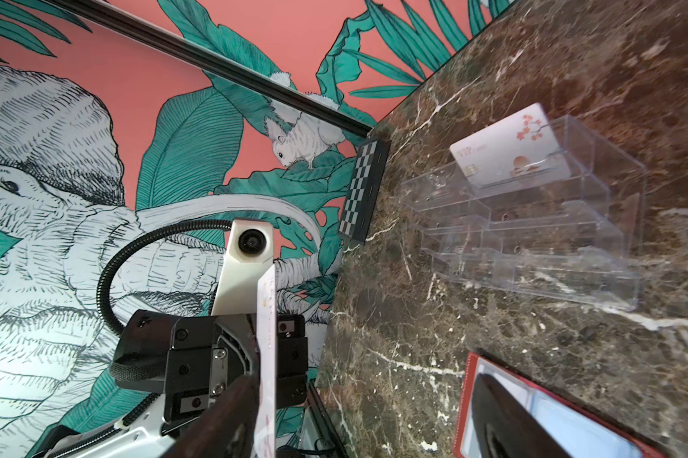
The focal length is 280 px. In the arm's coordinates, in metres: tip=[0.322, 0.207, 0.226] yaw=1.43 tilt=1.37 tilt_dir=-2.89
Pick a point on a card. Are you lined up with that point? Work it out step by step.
Card: pixel (506, 152)
Where the gripper would land if lowered vertically: (666, 423)
Offset right in the picture ≈ 0.025 m, after correcting for the viewing angle (in raw pixels, the point is left of the landing spot)
Offset up in the picture ≈ 0.164 m
Picture right, in the arm's axes = (cos(yaw), sin(yaw)) = (cos(1.43), sin(1.43)) = (0.140, 0.990)
Picture up, in the arm's axes = (-sin(yaw), cos(yaw)) = (-0.990, 0.140)
Move = offset right * picture right + offset up * picture up = 0.025 * (0.140, 0.990) + 0.164 * (-0.990, 0.140) = (-0.159, 0.048) m
New position = tip + move = (0.322, 0.207) + (-0.159, 0.048) = (0.163, 0.255) m
Length of the move = sqrt((-0.159)^2 + 0.048^2) = 0.166 m
Lined up (within 0.02 m)? 0.166 >= 0.02, so no
